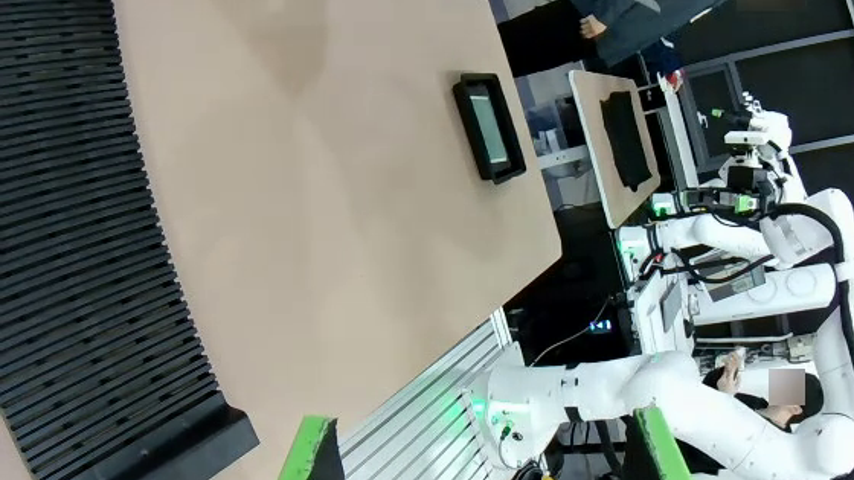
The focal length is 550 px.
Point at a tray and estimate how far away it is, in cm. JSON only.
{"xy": [465, 113], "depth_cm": 87.4}
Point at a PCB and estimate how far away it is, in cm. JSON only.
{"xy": [494, 128], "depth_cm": 95.3}
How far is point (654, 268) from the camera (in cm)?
225.8
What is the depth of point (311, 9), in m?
0.603
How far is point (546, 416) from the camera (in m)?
1.032
